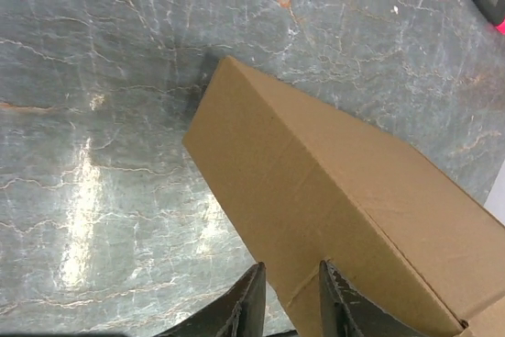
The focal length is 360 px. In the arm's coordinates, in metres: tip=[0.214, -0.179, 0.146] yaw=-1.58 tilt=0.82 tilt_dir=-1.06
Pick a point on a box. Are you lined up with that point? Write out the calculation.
Box: at (311, 183)
Spot straight below the gripper: (153, 177)
Error right in the picture ≈ 0.024 m
Error up in the picture ≈ 0.026 m
Picture right, in the arm's axes = (cos(yaw), sin(yaw)) = (cos(-1.58), sin(-1.58)) = (-0.009, -1.000)
Picture up, in the arm's axes = (-sin(yaw), cos(yaw)) = (1.000, -0.009)
Move = error right × picture right + error up × picture up = 0.024 × (-0.009, -1.000) + 0.026 × (1.000, -0.009) = (0.026, -0.024) m
Goal = tip + move = (0.214, -0.179) + (0.026, -0.024) = (0.240, -0.203) m
Distance to move = √(0.026² + (-0.024)²) = 0.035 m
Lined up (within 0.02 m)? 0.035 ≥ 0.02, so no
